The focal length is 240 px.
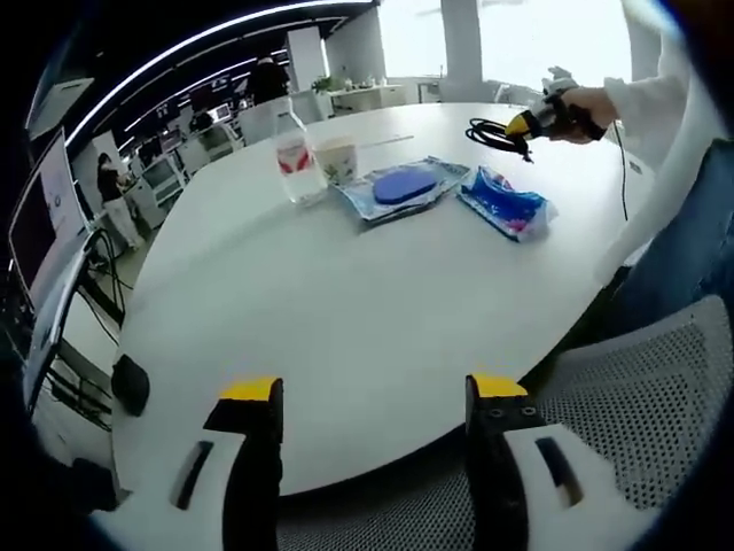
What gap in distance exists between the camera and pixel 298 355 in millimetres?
195

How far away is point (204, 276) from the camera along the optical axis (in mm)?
287

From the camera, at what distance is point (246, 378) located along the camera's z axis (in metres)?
0.182

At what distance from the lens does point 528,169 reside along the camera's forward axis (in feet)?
1.335

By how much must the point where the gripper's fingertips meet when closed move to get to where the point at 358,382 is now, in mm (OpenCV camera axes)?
(-10, 35, 50)

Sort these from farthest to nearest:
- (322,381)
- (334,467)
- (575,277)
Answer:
(575,277) > (322,381) > (334,467)

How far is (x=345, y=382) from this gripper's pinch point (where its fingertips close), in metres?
0.065

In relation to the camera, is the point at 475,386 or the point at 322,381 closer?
the point at 475,386

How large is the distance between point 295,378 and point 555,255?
0.314 m

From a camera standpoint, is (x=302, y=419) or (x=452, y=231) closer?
(x=302, y=419)

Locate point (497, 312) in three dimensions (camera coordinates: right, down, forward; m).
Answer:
(0.113, 0.037, 0.200)

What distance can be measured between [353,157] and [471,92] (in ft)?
5.692

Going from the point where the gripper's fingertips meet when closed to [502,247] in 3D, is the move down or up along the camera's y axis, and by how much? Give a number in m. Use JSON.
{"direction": "up", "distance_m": 0.081}

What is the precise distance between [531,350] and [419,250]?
0.521 ft

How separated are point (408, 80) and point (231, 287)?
428.4 cm

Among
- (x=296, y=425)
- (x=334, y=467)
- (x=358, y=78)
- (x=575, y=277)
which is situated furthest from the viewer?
(x=358, y=78)

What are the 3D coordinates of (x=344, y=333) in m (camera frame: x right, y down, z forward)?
(-0.026, 0.053, 0.206)

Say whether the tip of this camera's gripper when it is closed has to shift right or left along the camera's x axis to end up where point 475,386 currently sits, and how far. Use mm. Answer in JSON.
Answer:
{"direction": "right", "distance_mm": 48}

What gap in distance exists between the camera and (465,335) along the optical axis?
190mm

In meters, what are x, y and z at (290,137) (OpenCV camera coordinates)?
(-0.117, -0.190, 0.285)

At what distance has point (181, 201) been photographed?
0.562 metres

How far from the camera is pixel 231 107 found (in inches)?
90.28

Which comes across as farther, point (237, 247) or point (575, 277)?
point (237, 247)

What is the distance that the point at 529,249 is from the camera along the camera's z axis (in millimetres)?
248

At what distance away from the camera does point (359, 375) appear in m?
0.178

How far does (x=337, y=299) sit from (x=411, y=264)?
85 millimetres

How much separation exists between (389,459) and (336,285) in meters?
0.172
